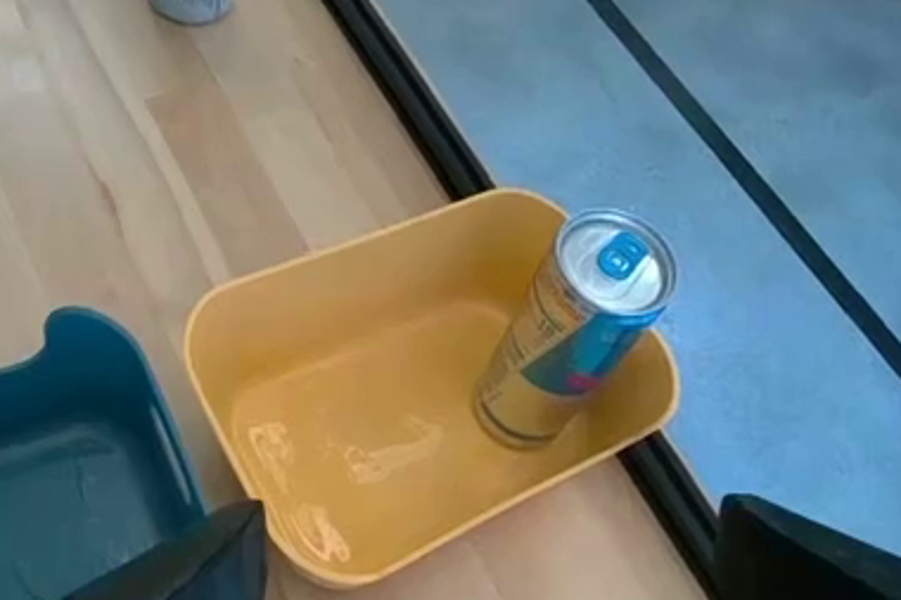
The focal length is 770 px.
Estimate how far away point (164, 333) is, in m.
0.41
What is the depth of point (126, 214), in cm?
43.5
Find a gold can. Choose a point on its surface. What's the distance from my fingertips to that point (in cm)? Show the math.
Where the fingertips would meet: at (501, 545), depth ≈ 10.9 cm
Gold can: at (579, 326), depth ≈ 31.5 cm
Forward = object depth - fingertip depth = 31.5 - 10.9 = 20.6 cm
Right of the fingertips ≈ 5.2 cm
Down from the fingertips ≈ -5.5 cm
Distance = √(forward² + right² + down²) = √(20.6² + 5.2² + (-5.5)²) = 21.9 cm
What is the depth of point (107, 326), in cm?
31.5
